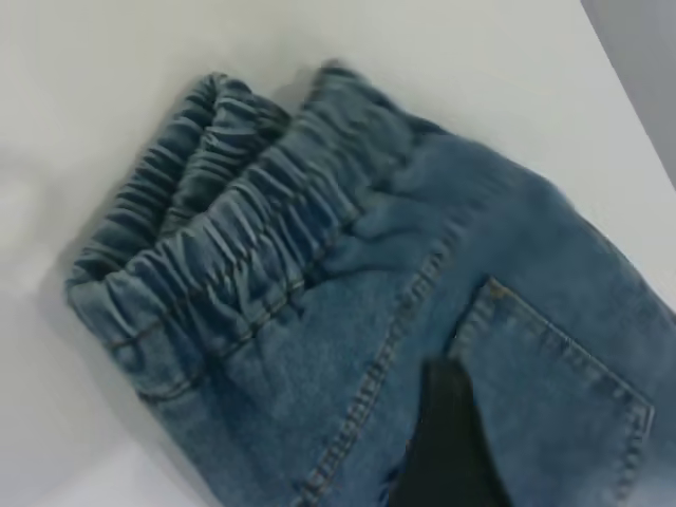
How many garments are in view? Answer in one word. One
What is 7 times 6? It's 42
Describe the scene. A blue garment with a gathered, elastic-looking waistband lies on a pale, plain surface. A patch pocket and lines of stitching are visible on it. A blurry dark shape pokes in from the bottom edge, and a greyer area shows in the top right corner.
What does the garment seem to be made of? Blue denim
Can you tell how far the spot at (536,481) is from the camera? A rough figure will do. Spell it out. Thirty-one centimetres.
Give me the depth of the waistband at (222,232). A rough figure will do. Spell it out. Twenty-one centimetres.
